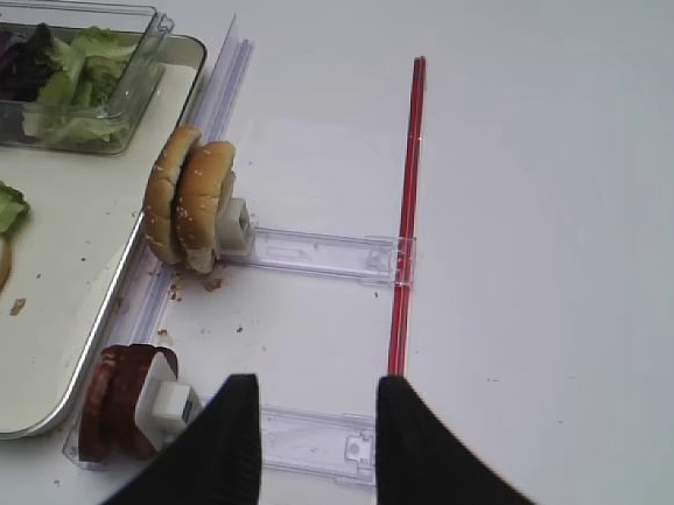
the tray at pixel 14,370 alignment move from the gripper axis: left: 18.7 centimeters / down: 11.8 centimeters
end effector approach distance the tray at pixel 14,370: 20.8 centimeters
